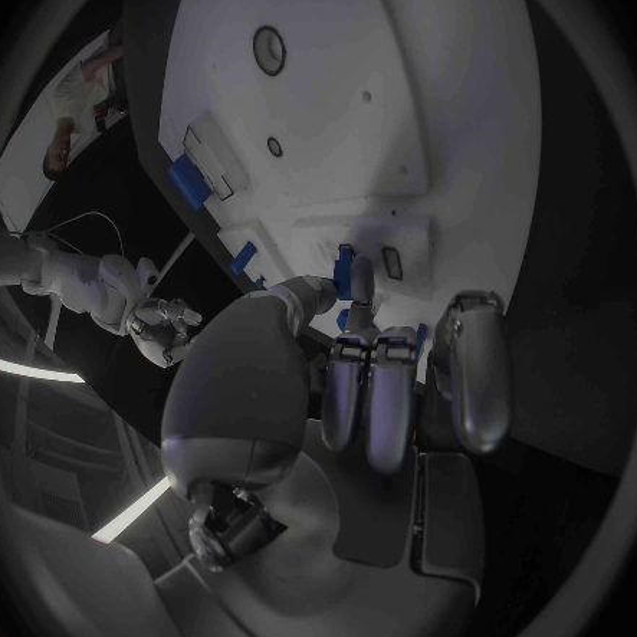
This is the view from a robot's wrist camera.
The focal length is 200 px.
How far into the scene is the small blue peg at <345, 269>, counting from the camera? (in millimetres) Answer in a sentence.

It's roughly 139 millimetres from the lens.

Could you figure out which of the surface at <226, 236> and the surface at <281, 200> is farther away? Tell me briefly.

The surface at <226, 236>.

Find the distance between the surface at <376, 259> and the camera. (in millimetres) Answer in a sentence.

I'd estimate 131 millimetres.

Is the surface at <309, 226> less than 200 millimetres out from the lens? Reply YES or NO.

YES

Determine whether the surface at <203, 167> or the surface at <223, 226> is closer to the camera. Answer in a sentence.

The surface at <203, 167> is closer to the camera.

What is the distance between the camera and the surface at <229, 239>? (in millimetres) Tell me briefly.

Maybe 284 millimetres.

Report the point-to-point distance between the surface at <309, 226> and the small blue peg at <345, 269>. (in millimetres) Tell me briefly.

Straight line: 43 millimetres.

